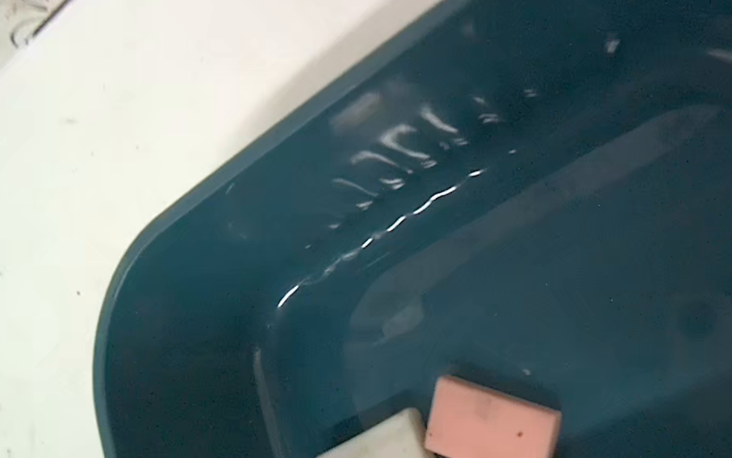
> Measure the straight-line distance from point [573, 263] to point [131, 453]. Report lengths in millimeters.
Roughly 156 millimeters.
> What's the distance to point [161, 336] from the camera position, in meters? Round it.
Close to 0.21 meters.
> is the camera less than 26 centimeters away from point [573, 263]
Yes.
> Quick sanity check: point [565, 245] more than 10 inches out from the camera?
No.
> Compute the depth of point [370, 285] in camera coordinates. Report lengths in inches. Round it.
About 8 inches.
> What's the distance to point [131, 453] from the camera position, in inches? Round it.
Its depth is about 8 inches.
